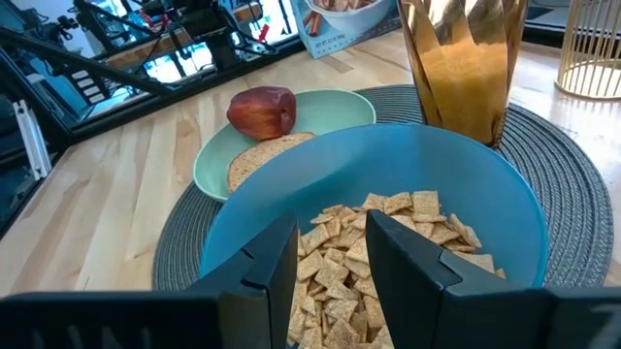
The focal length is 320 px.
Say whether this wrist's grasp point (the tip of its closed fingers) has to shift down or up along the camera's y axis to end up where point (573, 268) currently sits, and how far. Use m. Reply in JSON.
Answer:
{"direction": "down", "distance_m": 0.035}

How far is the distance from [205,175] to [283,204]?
5.55 inches

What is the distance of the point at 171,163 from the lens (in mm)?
435

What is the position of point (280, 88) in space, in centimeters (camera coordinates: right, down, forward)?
(-3.2, -9.9, 36.7)

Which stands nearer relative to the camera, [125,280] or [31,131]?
[125,280]

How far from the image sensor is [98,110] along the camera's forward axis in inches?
26.68

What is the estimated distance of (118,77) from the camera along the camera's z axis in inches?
23.35

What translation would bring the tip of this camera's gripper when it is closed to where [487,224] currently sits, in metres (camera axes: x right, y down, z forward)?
(0.089, 0.009, 0.067)

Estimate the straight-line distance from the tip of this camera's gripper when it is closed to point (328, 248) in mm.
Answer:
110

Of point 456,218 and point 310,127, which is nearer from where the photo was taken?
point 456,218

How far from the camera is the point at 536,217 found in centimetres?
14.0

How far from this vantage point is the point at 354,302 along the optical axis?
0.174m

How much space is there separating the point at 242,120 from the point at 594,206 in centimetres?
31.5

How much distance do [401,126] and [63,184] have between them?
0.516 meters

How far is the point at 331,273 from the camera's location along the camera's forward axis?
0.192 metres

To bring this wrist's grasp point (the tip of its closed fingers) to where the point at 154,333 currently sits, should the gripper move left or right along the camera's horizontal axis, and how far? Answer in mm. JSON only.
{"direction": "left", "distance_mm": 28}

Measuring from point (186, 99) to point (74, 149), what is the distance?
0.229 metres

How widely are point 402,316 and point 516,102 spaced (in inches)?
12.80

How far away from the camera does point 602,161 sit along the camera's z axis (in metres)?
0.234

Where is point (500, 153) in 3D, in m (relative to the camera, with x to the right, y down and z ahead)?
(0.163, -0.018, 0.269)

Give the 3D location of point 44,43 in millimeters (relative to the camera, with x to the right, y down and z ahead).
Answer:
(-455, -226, 542)

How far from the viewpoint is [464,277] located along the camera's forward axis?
0.209 feet

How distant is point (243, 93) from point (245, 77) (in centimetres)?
29.6

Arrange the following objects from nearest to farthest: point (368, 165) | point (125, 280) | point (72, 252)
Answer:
point (368, 165) → point (125, 280) → point (72, 252)

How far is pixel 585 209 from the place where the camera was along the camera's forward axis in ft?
0.675

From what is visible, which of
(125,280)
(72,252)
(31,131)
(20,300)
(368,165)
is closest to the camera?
(20,300)
